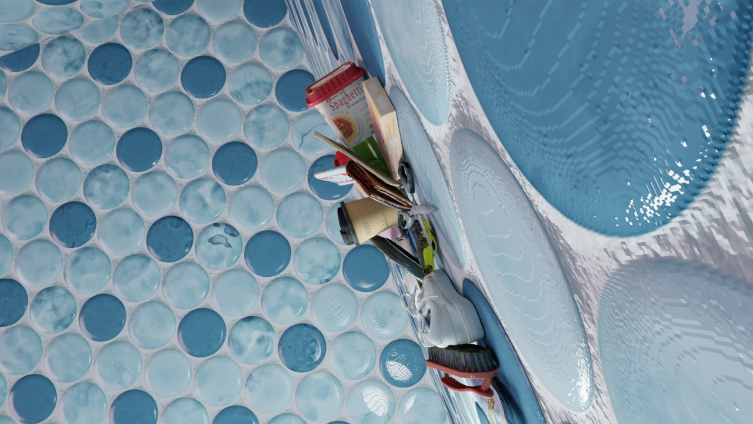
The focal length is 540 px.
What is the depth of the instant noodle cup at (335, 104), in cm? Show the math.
Opposite edges: (327, 73), (367, 138)
Physical span across the line of sight ≈ 13.7 cm
Apparent span = √((367 - 327)² + (138 - 73)²) = 76 px
Depth = focal length × physical span / apparent span = 540 × 13.7 / 76 = 97.3 cm
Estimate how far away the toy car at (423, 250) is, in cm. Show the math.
Opposite edges: (417, 220), (429, 273)
Physical span across the line of sight ≈ 8.9 cm
Apparent span = √((429 - 417)² + (273 - 220)²) = 54 px
Depth = focal length × physical span / apparent span = 540 × 8.9 / 54 = 89.0 cm
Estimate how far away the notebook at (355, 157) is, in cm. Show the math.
Opposite edges: (315, 131), (399, 186)
Physical span across the line of sight ≈ 17.3 cm
Apparent span = √((399 - 315)² + (186 - 131)²) = 100 px
Depth = focal length × physical span / apparent span = 540 × 17.3 / 100 = 93.4 cm
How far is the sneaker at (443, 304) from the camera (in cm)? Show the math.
Opposite edges: (434, 270), (471, 343)
Physical span across the line of sight ≈ 13.1 cm
Apparent span = √((471 - 434)² + (343 - 270)²) = 82 px
Depth = focal length × physical span / apparent span = 540 × 13.1 / 82 = 86.3 cm
